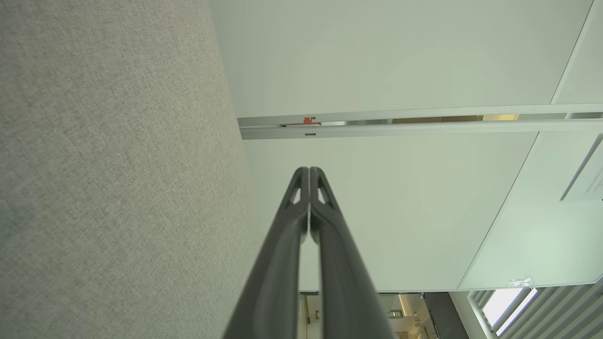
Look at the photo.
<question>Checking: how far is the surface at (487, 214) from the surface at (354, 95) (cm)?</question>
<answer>75.5 cm or so.</answer>
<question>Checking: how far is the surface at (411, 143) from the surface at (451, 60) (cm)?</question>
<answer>26.5 cm or so.</answer>
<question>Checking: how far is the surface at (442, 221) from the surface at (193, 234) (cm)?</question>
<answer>98.7 cm or so.</answer>
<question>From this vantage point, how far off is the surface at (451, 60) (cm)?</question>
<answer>Looks like 63.5 cm.</answer>
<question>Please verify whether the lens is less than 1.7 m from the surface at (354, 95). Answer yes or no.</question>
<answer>yes</answer>
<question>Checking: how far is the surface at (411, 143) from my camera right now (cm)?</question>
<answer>76.5 cm, roughly.</answer>
